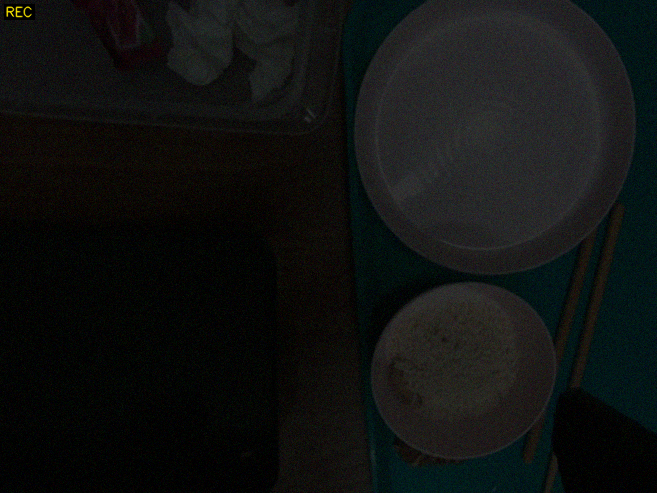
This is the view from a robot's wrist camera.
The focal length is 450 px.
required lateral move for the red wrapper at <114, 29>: left
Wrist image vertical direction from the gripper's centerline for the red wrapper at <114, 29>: up
